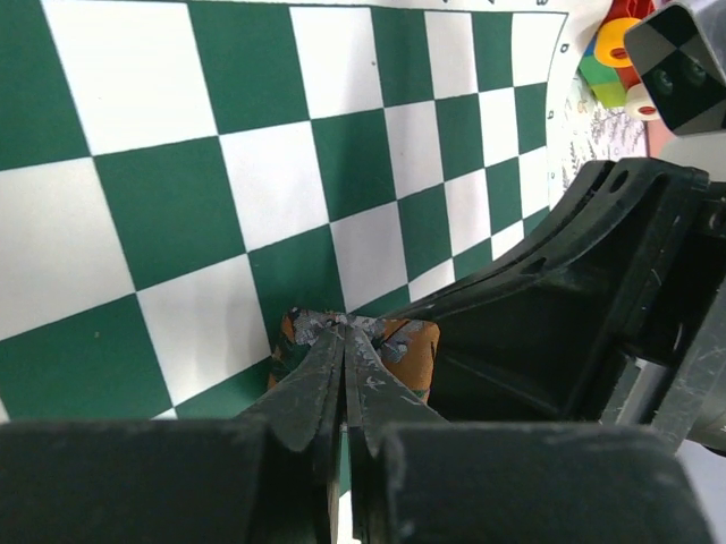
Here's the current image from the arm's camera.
> The spot at column 121, row 257 further away than the spot at column 395, row 202? Yes or no?
no
> The spot at column 45, row 42 further away than the spot at column 464, row 53? Yes or no?
no
> The spot at column 362, row 254 further away than the spot at column 145, row 129? Yes or no?
yes
> If I'm looking through this camera, how far away is the spot at column 463, row 190? Round it. Use a full sentence.
The estimated depth of the spot at column 463, row 190 from the camera is 10 inches.
> What is the distance between the spot at column 121, row 257 and the spot at column 464, row 53, measured point to point? Round it. Use a full sentence.
The spot at column 464, row 53 lies at a distance from the spot at column 121, row 257 of about 7 inches.
> Can you measure the spot at column 145, row 129 to the spot at column 362, row 254? Round it. Use a full sentence.
distance from the spot at column 145, row 129 to the spot at column 362, row 254 is roughly 4 inches
